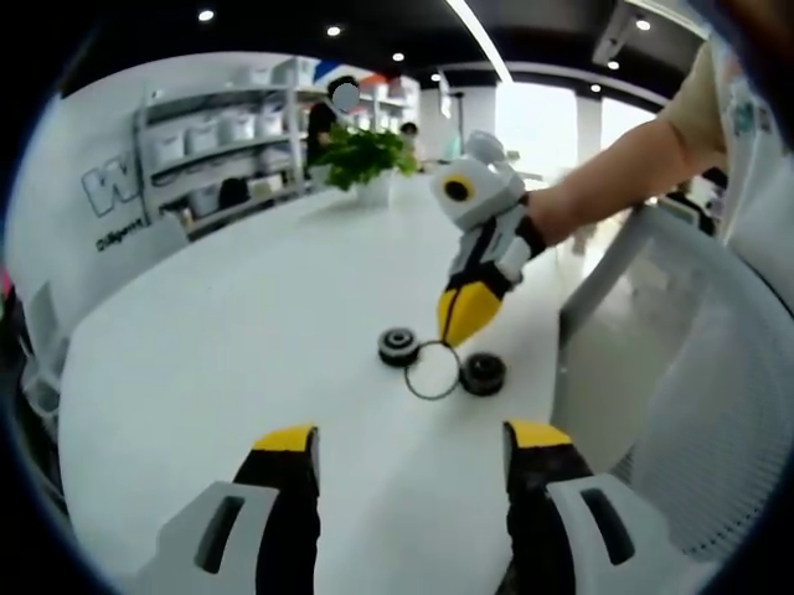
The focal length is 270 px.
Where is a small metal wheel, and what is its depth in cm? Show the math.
Pixel: (398, 346)
Edges: (398, 327), (398, 367)
Span in pixels = 367 - 327 = 40 px
True span ~ 4.2 cm
Depth = focal length * true span / span in pixels = 270 * 4.2 / 40 = 28.4 cm
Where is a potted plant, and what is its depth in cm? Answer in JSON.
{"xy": [362, 160], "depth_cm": 75.3}
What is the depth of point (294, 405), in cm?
22.1
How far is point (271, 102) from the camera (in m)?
1.88
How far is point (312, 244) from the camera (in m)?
0.58
